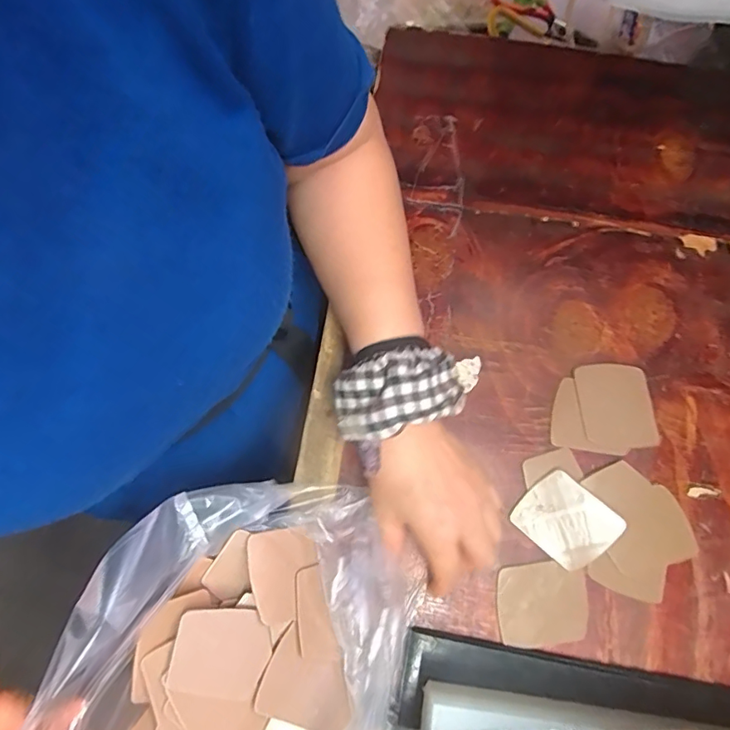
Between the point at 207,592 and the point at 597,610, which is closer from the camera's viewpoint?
the point at 207,592

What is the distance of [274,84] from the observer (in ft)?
0.748

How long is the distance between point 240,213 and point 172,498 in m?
0.184

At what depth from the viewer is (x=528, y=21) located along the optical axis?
672 millimetres

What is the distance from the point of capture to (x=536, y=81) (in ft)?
1.581

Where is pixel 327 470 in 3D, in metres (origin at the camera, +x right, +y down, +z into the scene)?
(-0.029, 0.080, 0.371)

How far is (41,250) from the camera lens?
0.176 meters

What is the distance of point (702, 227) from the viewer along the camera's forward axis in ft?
1.463

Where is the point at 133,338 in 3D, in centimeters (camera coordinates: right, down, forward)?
(-9.8, -1.1, 20.8)

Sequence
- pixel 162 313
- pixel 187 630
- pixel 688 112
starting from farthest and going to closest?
pixel 688 112
pixel 187 630
pixel 162 313

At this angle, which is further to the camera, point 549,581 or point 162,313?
point 549,581

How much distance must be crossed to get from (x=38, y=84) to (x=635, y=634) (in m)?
0.472

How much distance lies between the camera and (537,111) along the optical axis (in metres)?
0.474

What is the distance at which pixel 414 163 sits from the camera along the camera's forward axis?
17.82 inches

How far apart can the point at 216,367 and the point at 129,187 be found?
0.287 ft

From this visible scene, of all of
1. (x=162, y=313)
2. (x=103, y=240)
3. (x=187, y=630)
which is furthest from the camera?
(x=187, y=630)

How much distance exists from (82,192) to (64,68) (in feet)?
0.125

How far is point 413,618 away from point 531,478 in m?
0.141

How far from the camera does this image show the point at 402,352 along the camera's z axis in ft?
1.045

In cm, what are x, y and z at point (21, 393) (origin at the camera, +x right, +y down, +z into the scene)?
(-13.7, 1.1, 19.5)

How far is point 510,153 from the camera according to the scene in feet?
1.505

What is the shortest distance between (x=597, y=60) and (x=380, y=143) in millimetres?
299

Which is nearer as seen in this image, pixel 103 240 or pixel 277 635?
pixel 103 240
